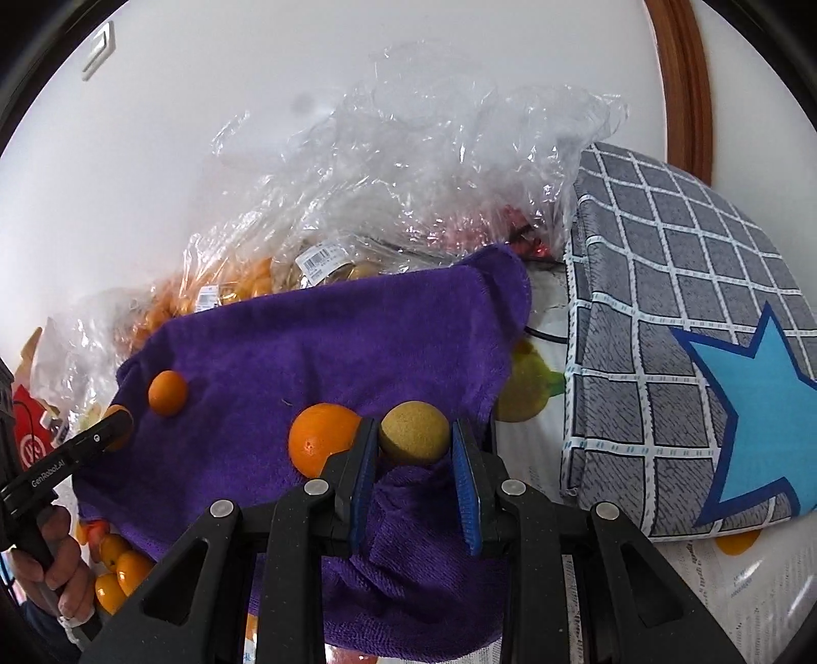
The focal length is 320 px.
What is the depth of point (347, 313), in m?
0.23
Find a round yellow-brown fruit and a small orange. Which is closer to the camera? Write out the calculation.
Round yellow-brown fruit: pixel (415, 433), depth ≈ 11.0 cm
Small orange: pixel (167, 392), depth ≈ 19.8 cm
Compare the depths: 11.0 < 19.8
Closer to the camera: round yellow-brown fruit
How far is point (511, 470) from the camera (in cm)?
13.9
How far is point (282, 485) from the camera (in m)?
0.15
